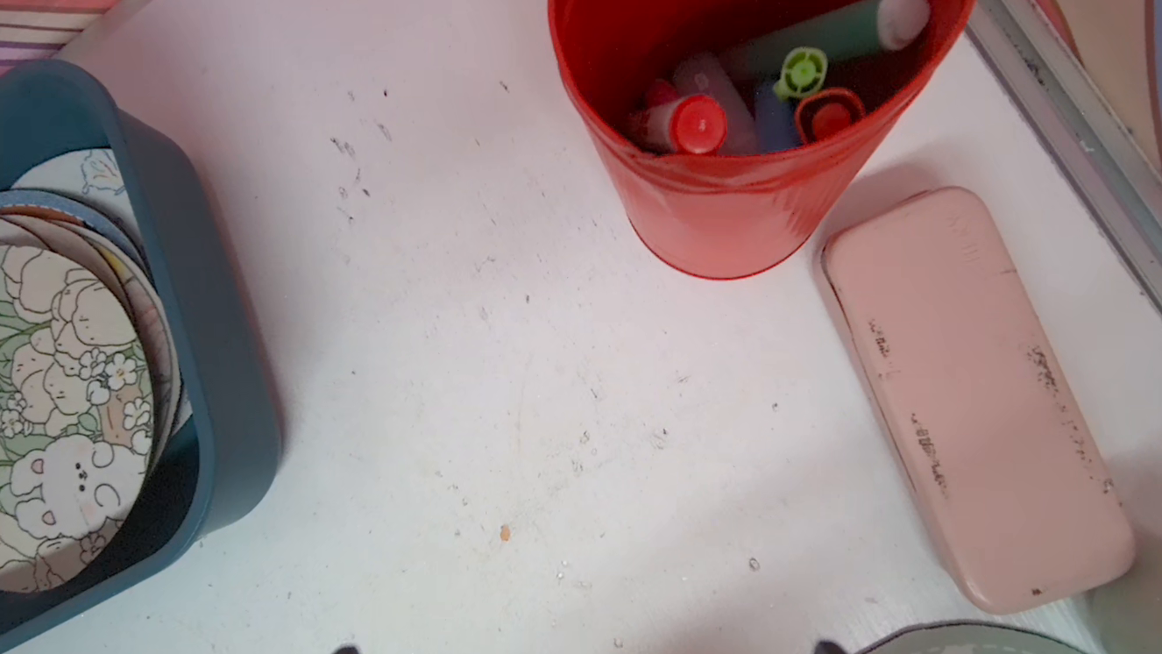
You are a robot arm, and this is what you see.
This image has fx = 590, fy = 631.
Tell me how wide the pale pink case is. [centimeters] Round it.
7
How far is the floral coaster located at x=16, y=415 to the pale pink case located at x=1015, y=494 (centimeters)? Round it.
50
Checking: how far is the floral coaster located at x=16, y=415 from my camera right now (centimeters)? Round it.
32
